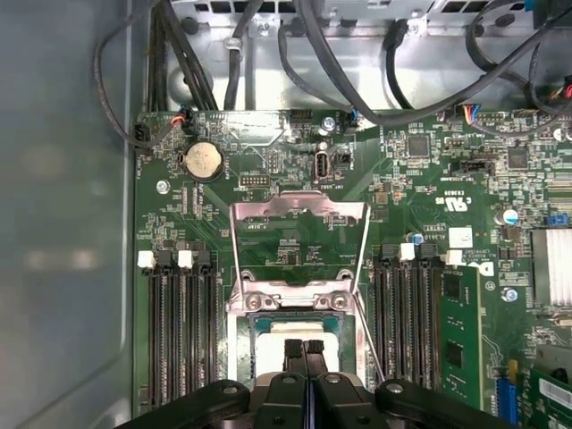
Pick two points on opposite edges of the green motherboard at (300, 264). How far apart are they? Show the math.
True size ~ 21.7 cm
Edges: (138, 261), (533, 270)
Size in pixels = sqrt((533 - 138)**2 + (270 - 261)**2) = 395 px
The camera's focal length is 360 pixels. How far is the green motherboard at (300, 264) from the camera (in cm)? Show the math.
Distance = focal length * true size / size in pixels = 360 * 21.7 / 395 = 19.8 cm
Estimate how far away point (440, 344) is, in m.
0.190
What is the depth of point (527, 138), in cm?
20.4
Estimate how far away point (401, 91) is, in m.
0.207
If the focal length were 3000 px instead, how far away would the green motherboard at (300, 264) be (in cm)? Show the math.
Distance = focal length * true size / size in pixels = 3000 * 21.7 / 395 = 164.8 cm
